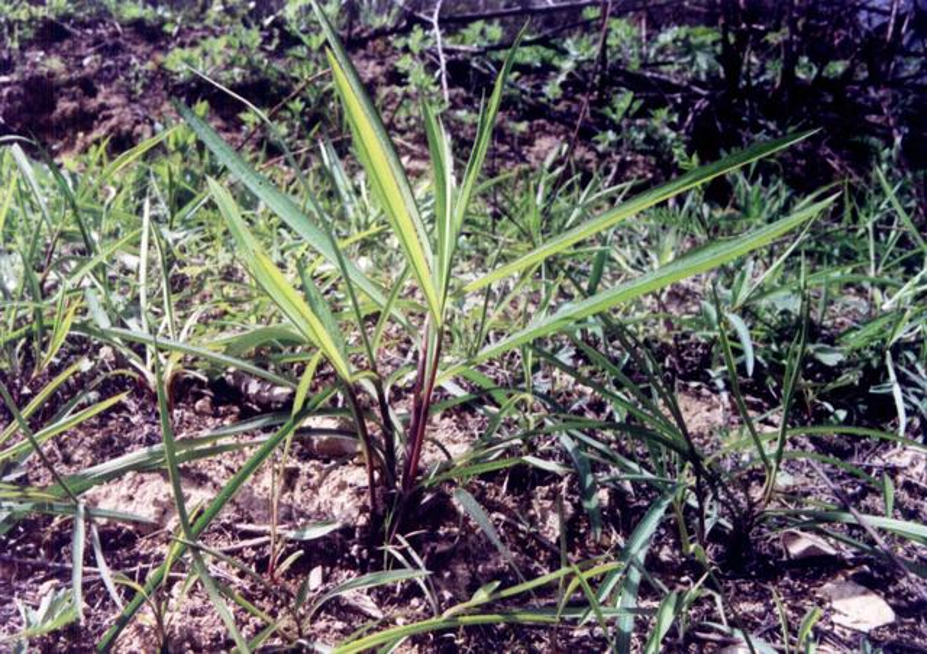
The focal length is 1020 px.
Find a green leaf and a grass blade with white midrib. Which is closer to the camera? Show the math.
Green leaf: pixel (651, 282), depth ≈ 45.0 cm
Grass blade with white midrib: pixel (275, 200), depth ≈ 50.4 cm
Compare the depths: 45.0 < 50.4
Answer: green leaf
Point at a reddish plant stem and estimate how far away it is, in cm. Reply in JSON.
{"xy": [420, 405], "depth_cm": 50.9}
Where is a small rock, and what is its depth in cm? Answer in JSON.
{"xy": [858, 606], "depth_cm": 53.3}
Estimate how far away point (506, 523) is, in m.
0.56
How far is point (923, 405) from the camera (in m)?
0.66
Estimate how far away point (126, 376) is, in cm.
63.0
